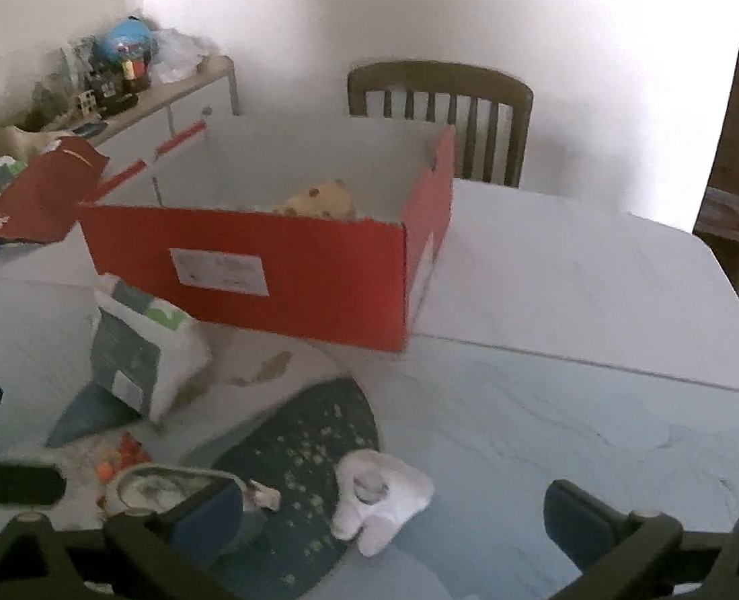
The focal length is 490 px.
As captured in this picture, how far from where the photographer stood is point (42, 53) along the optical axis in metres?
0.881

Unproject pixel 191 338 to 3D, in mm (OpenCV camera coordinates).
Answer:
(-111, 22, 297)

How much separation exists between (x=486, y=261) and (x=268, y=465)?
275 millimetres

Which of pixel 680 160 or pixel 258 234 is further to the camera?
pixel 680 160

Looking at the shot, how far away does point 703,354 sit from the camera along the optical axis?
34.9 cm

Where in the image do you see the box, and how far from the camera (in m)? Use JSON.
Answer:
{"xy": [272, 259], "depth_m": 0.335}

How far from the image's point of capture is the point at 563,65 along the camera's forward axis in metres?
1.043

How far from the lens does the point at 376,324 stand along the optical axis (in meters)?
0.348

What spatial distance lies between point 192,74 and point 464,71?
702 mm

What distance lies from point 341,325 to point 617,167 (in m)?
1.090

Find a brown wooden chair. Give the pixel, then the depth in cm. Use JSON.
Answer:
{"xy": [442, 80], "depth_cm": 112.3}

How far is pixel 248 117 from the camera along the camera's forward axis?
1.644 ft

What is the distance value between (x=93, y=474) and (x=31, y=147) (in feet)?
2.621

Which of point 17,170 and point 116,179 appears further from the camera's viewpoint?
point 17,170

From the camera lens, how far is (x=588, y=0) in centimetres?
92.6

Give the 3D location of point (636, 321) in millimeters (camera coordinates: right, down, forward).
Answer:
(226, 13, 383)

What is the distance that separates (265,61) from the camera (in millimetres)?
1230

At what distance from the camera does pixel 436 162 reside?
38.5 cm

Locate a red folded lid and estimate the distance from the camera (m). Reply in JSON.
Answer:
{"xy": [37, 195], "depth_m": 0.581}

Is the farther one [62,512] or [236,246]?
[236,246]

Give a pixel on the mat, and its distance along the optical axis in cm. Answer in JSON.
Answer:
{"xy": [306, 441], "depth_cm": 30.2}

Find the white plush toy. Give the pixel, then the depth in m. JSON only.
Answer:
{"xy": [380, 498], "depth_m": 0.240}
